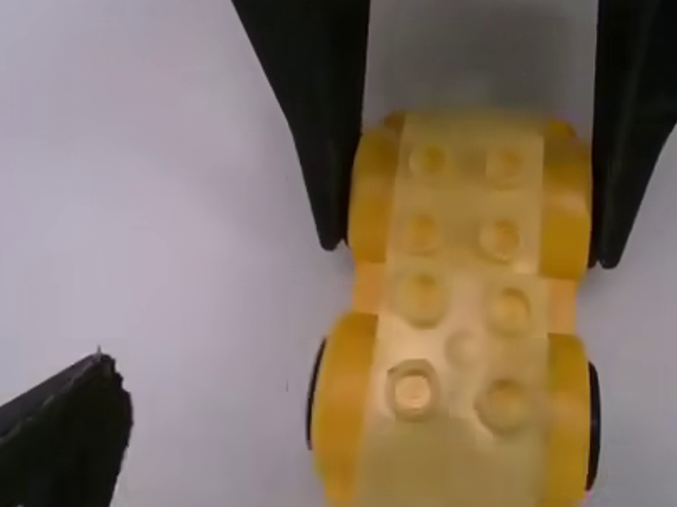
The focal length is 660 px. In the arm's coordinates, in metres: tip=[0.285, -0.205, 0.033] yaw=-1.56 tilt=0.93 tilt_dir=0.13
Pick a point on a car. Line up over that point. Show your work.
Car: at (463, 303)
Spot straight below the gripper: (438, 413)
Gap right in the image ~ 0.005 m
Gap up in the image ~ 0.021 m
Image right, in the arm's axes = (cos(yaw), sin(yaw)) = (cos(-1.56), sin(-1.56)) = (0.011, -1.000)
Image up, in the arm's axes = (-sin(yaw), cos(yaw)) = (1.000, 0.011)
Move = gap right * image right + gap up * image up = 0.005 * (0.011, -1.000) + 0.021 * (1.000, 0.011) = (0.021, -0.005) m
Target = tip + move = (0.285, -0.205) + (0.021, -0.005) = (0.306, -0.210) m
Length of the move = sqrt(0.021**2 + (-0.005)**2) = 0.022 m
Lined up to begin with (within 0.02 m)? 0.022 >= 0.02, so no
